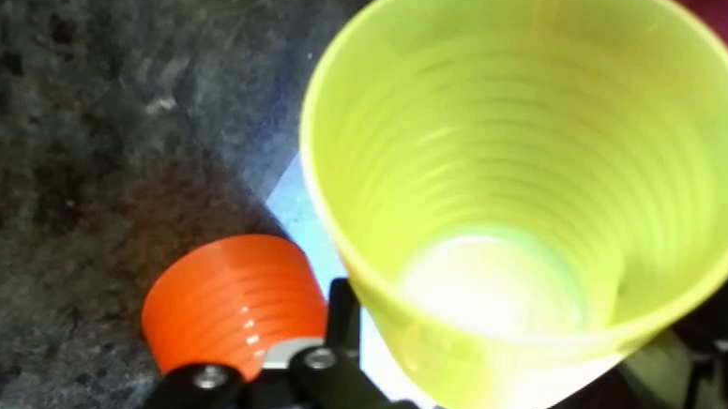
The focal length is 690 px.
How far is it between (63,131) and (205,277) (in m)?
0.076

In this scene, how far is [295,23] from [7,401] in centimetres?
19.1

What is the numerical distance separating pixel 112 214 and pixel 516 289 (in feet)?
0.473

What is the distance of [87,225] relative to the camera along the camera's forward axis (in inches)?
9.58

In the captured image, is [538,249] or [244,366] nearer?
[538,249]

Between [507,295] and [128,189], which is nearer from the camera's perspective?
[507,295]

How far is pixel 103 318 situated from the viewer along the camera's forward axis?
0.272 m

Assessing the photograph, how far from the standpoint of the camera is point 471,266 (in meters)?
0.197

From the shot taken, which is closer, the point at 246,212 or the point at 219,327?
the point at 219,327

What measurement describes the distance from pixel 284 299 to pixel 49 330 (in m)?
0.092

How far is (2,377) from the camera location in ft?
0.878

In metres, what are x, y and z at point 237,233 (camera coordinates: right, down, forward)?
(-0.051, 0.012, 0.278)

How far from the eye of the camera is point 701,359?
4.96 inches

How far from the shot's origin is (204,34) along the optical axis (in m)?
0.220

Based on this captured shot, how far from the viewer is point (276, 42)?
0.765 ft

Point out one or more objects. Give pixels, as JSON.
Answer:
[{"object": "cup", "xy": [536, 139]}]

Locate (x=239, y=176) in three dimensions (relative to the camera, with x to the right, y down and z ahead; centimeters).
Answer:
(-4.7, -1.0, 26.0)

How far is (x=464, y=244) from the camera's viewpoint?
0.200 m
